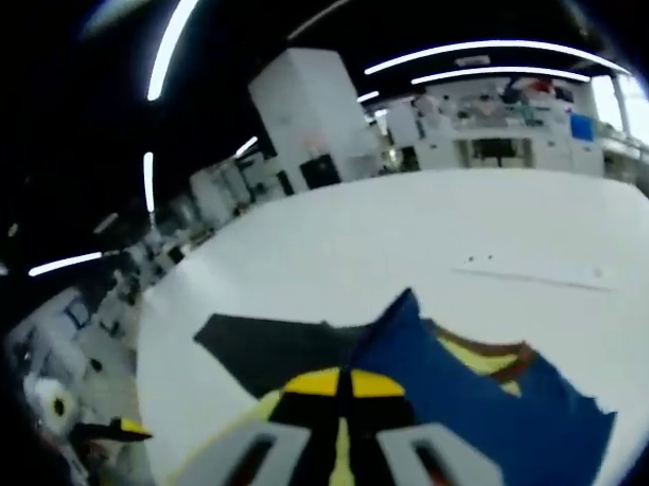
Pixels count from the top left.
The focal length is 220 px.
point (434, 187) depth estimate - 24.9 in
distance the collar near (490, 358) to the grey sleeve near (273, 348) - 11.6 in
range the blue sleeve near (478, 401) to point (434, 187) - 25.2 in
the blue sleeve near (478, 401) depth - 4.6 in
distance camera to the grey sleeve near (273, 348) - 12.1 in
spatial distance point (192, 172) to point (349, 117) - 157.7 in
